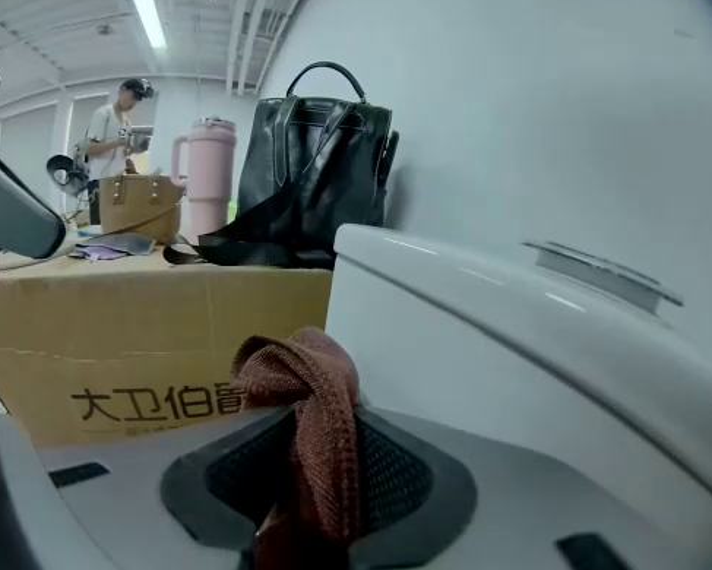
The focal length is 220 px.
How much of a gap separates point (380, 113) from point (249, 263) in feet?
1.090

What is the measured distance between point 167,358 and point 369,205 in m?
0.393

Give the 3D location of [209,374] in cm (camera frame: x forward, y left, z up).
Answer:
(27.9, 22.3, -14.0)

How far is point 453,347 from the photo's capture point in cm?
9.6

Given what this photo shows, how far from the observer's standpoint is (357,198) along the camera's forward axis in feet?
1.128

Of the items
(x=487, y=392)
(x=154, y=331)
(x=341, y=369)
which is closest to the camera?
(x=487, y=392)

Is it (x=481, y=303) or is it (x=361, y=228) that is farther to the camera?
(x=361, y=228)

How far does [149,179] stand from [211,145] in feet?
0.602

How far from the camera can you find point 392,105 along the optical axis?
426mm

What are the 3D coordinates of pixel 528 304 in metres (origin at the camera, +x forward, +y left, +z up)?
(0.070, -0.062, -0.006)

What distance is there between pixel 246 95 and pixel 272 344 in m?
3.896

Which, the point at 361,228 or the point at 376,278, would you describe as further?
the point at 361,228

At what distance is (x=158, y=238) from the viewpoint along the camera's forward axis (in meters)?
0.371

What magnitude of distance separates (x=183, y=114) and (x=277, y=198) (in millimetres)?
3597

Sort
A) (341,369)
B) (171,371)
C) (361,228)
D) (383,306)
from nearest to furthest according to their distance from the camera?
(341,369), (383,306), (361,228), (171,371)

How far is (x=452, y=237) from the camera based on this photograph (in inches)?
13.15

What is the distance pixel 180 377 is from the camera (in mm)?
254

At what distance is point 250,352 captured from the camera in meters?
0.110

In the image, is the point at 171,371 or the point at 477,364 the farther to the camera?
the point at 171,371

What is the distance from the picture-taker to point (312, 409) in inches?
3.49

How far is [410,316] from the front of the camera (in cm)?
12.0

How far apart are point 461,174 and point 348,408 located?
1.182 feet

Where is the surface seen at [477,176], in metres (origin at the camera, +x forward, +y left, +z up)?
(0.292, -0.180, 0.158)
